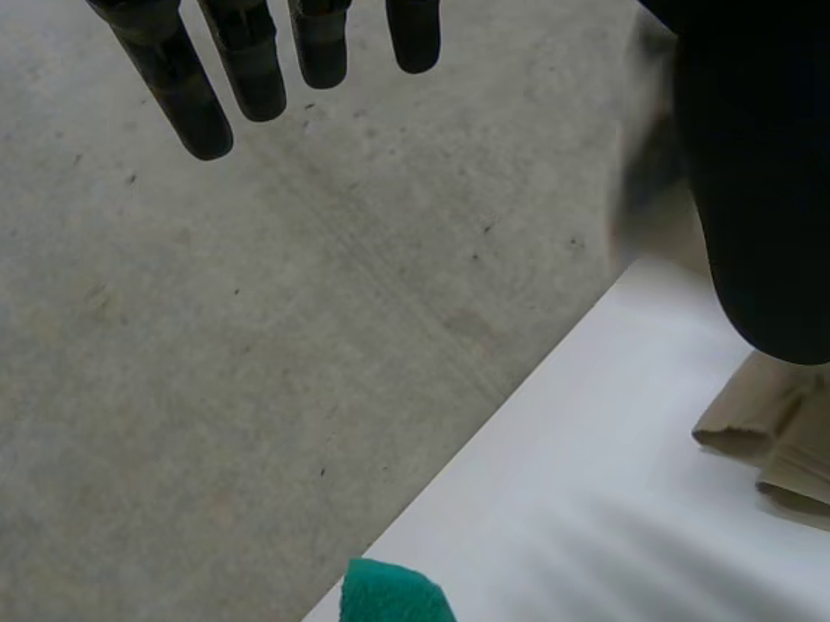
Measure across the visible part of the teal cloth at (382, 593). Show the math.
Physical size: about 5.2 cm
Edges: (340, 593), (443, 593)
Apparent size = 443 - 340 = 103 px
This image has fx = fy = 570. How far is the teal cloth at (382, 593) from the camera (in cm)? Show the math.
Depth = focal length * physical size / apparent size = 570 * 5.2 / 103 = 28.8 cm
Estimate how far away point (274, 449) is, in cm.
64.0
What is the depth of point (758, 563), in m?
0.252
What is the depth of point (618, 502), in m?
0.362
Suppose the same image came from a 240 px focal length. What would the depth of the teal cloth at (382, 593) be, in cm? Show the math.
Depth = focal length * physical size / apparent size = 240 * 5.2 / 103 = 12.1 cm
